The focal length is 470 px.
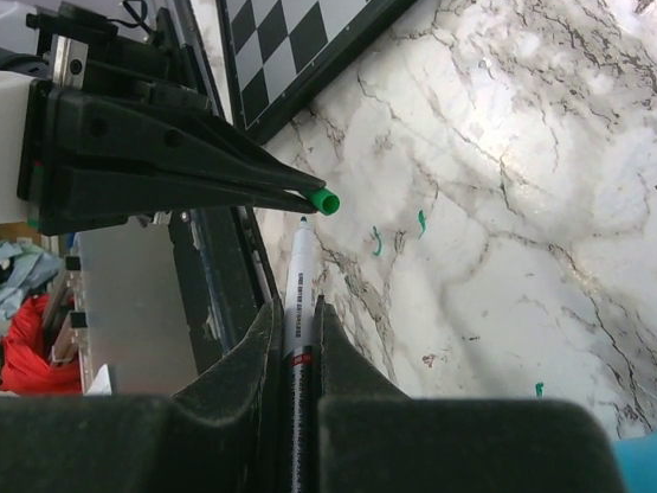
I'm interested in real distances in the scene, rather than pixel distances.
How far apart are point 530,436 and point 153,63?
0.589 m

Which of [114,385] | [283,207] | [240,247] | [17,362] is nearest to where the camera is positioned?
[283,207]

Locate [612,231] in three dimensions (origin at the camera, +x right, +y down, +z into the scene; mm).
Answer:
(114, -6, 187)

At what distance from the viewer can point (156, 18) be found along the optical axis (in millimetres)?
591

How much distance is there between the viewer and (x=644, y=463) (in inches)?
5.64

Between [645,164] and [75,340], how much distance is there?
871mm

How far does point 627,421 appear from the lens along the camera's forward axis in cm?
17.8

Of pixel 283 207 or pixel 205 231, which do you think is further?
pixel 205 231

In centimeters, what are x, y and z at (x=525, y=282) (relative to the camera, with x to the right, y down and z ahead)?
(9.0, 1.7, 21.3)

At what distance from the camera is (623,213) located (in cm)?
18.4

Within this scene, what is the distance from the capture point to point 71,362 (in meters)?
0.898

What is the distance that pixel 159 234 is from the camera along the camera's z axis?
0.560m

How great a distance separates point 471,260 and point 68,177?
0.186 metres

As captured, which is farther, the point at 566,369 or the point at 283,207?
the point at 283,207

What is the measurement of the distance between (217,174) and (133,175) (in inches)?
1.50

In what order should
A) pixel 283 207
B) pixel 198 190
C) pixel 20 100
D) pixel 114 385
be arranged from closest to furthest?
pixel 20 100 < pixel 198 190 < pixel 283 207 < pixel 114 385

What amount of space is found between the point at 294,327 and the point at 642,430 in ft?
0.470

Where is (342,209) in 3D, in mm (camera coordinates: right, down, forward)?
(9, -25, 311)

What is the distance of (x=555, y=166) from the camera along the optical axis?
0.674 ft

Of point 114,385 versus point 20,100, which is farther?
point 114,385

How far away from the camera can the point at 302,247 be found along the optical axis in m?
0.176

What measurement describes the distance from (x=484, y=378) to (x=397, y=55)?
0.191m

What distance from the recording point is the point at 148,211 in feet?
0.695
